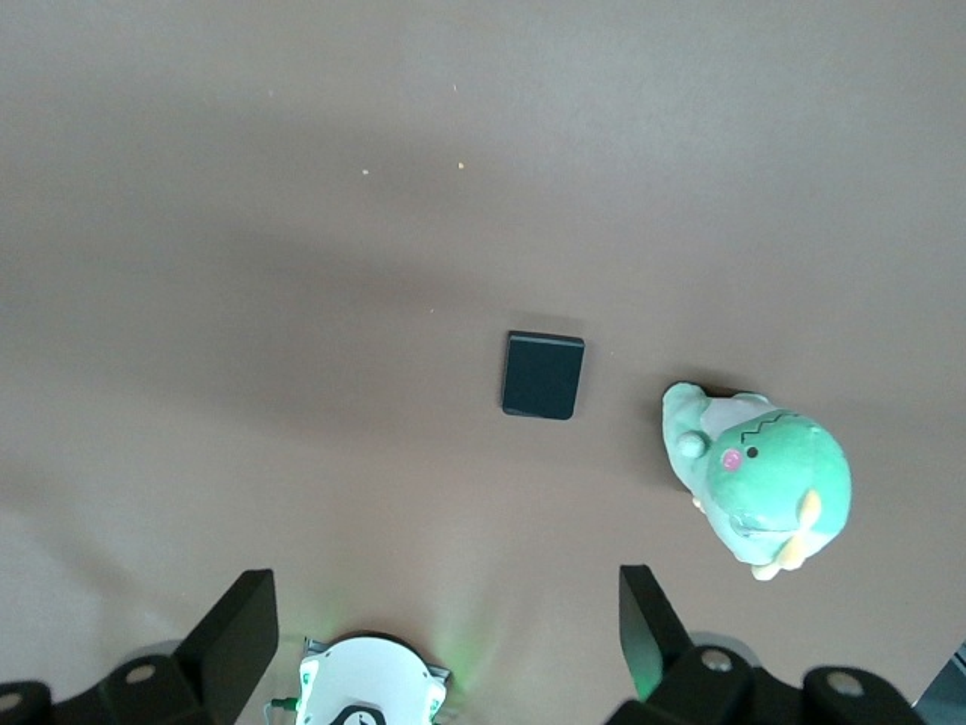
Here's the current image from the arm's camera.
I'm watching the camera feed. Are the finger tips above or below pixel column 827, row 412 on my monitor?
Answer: Below
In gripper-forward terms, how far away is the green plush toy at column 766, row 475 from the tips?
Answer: 0.250 m
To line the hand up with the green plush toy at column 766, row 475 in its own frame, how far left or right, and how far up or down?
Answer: Right by 0.215 m, then down by 0.049 m
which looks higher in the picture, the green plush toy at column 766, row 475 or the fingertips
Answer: The green plush toy at column 766, row 475
